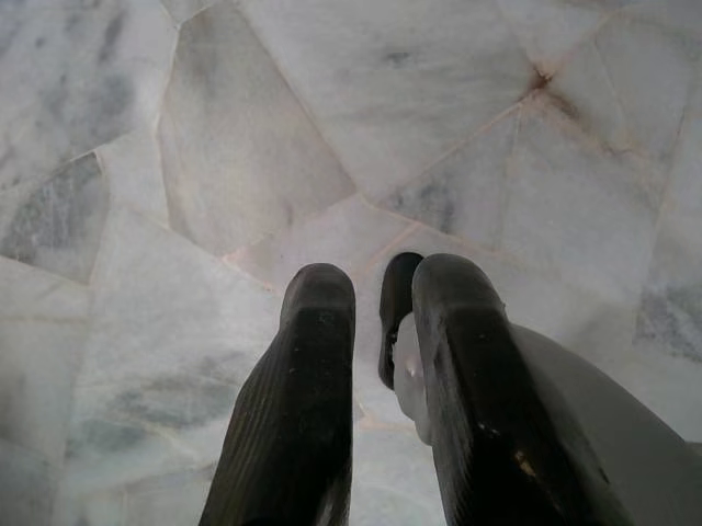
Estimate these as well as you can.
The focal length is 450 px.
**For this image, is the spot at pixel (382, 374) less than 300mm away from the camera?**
no

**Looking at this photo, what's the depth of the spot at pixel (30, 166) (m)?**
around 0.647m

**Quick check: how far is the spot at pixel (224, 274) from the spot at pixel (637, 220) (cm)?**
around 61.0cm

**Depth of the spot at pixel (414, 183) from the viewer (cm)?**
around 64.3cm

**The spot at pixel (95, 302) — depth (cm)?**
around 65.5cm

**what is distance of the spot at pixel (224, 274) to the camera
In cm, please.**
around 65.4cm

